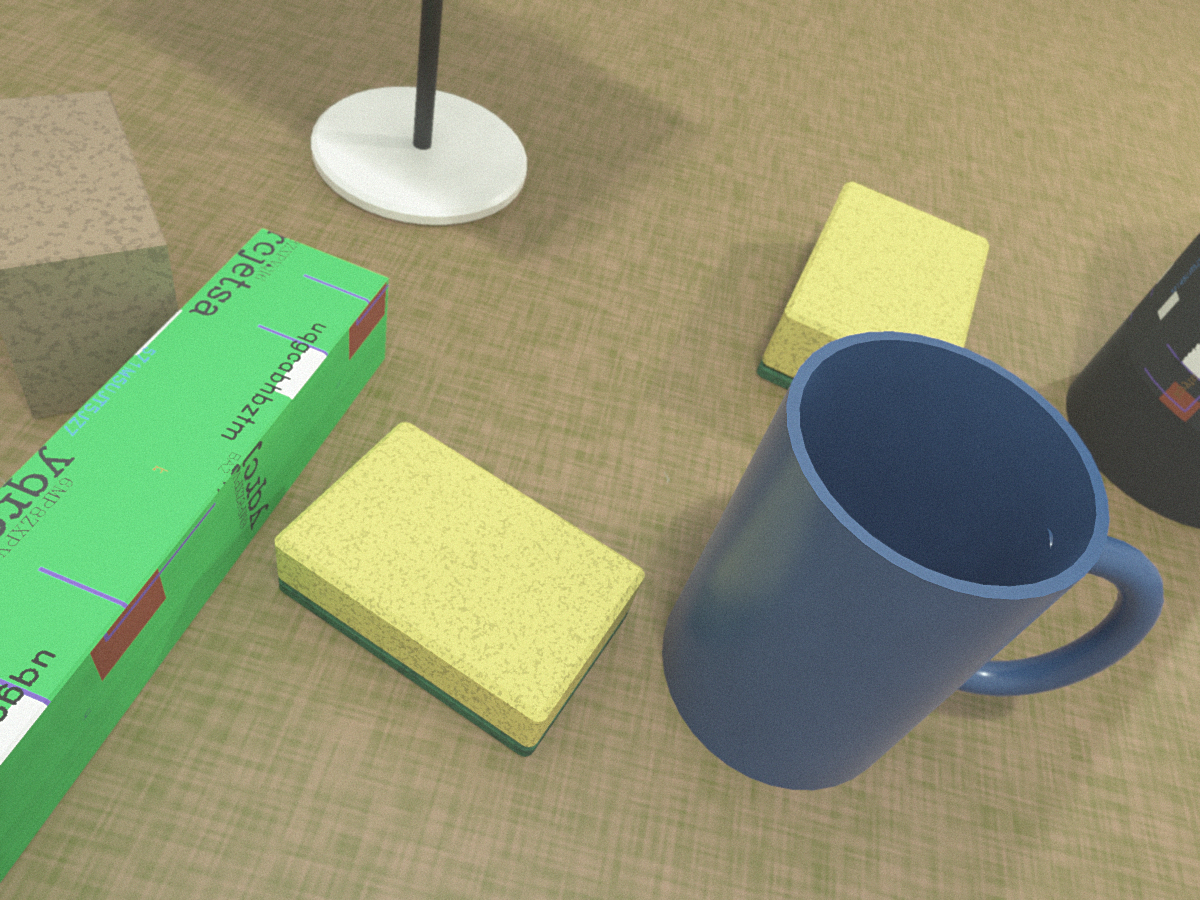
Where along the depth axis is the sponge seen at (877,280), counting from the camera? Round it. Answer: 0.37 metres
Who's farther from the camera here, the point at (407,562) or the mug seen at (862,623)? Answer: The point at (407,562)
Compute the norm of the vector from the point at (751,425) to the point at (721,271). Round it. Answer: 0.09 metres
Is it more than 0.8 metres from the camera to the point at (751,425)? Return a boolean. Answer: False
